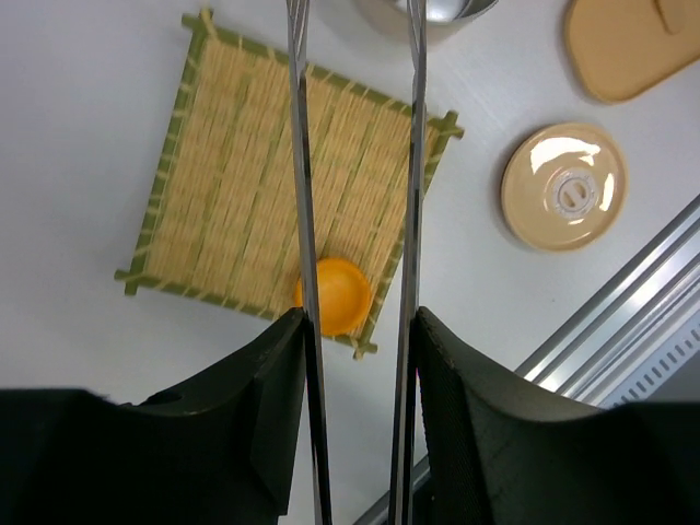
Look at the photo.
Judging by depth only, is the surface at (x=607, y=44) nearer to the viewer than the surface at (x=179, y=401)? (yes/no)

No.

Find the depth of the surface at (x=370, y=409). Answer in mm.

422

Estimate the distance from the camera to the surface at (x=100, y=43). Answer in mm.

316

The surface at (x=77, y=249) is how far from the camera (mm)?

350

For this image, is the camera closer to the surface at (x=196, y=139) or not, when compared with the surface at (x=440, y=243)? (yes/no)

Yes.

